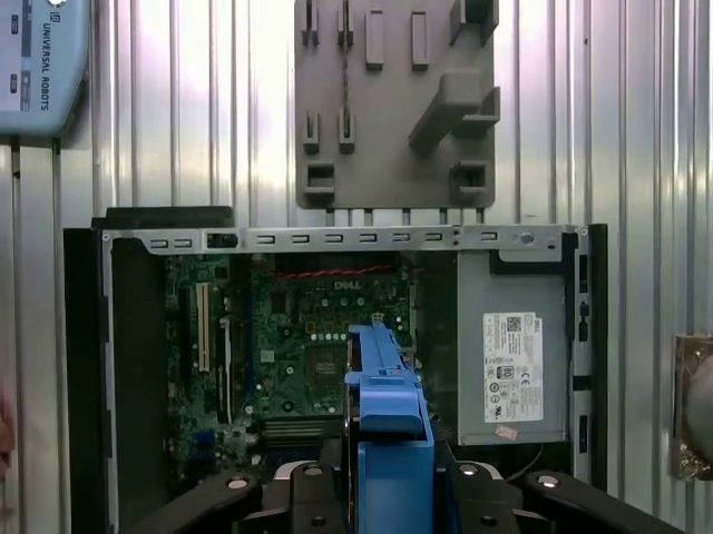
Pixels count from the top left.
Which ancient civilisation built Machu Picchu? Machu Picchu was built by the Inca.
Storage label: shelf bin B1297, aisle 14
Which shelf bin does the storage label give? Bin B1297
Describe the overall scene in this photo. An open desktop computer lies on a ridged metal surface, with its circuit board and power supply exposed. A blue and black gripper reaches in from the bottom of the view. A grey plate with raised parts sits above the computer, and part of a pale blue device shows in the top left corner.
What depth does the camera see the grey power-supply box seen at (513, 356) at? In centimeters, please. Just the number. 31.3
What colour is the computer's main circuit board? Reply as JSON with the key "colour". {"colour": "green"}
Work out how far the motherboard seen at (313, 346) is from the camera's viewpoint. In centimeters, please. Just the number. 44.4
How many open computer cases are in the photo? Just one
